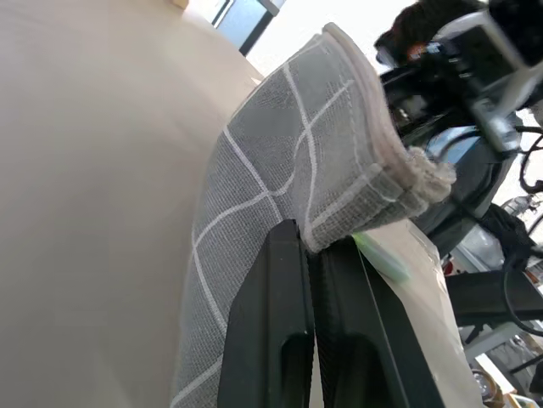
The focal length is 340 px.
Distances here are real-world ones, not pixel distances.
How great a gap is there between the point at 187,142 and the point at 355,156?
0.169 m

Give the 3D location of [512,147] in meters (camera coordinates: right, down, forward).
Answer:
(0.134, -0.031, 0.185)

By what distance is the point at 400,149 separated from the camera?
0.208 ft

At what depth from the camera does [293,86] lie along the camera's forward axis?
120mm

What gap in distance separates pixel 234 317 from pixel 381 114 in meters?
0.051

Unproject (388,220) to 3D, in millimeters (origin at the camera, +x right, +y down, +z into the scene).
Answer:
(25, 3, 71)

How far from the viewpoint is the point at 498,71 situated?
172 mm

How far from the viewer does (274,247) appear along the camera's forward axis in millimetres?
70

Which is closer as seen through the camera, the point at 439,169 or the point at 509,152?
the point at 439,169

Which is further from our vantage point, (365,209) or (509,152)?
(509,152)

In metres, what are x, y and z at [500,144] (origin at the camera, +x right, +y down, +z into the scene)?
(0.127, -0.033, 0.184)

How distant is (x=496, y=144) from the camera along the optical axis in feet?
0.605

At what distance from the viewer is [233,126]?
5.35 inches

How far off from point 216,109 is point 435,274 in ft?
1.162

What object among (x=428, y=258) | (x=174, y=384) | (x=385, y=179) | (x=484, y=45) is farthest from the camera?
(x=428, y=258)

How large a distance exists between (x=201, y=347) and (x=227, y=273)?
2.2cm

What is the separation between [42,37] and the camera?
0.635 ft

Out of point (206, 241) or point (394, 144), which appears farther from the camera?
point (206, 241)

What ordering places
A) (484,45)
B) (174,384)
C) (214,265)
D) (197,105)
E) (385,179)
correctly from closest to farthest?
(385,179)
(174,384)
(214,265)
(484,45)
(197,105)

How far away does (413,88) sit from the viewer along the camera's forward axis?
7.39 inches

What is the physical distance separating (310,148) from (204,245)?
0.049 meters

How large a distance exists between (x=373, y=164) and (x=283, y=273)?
0.088 ft

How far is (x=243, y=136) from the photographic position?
0.422ft
